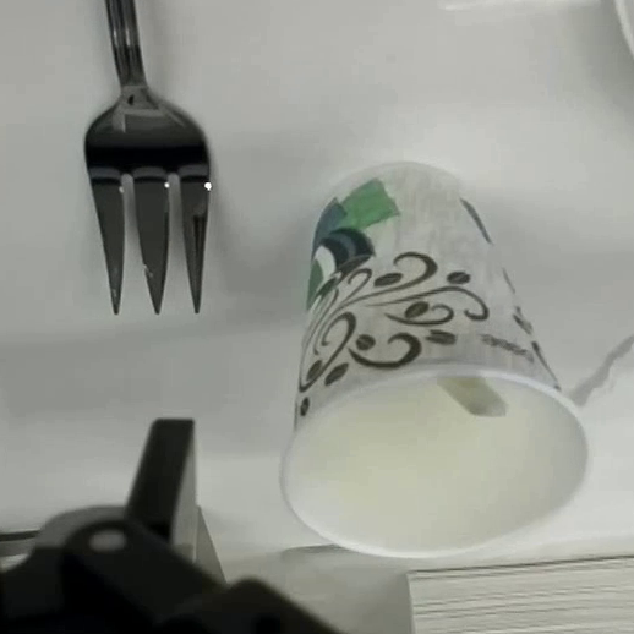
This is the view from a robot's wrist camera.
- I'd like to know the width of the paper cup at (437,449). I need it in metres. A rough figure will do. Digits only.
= 0.07
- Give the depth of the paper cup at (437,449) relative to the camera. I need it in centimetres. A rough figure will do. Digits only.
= 27
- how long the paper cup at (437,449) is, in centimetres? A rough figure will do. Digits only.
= 12
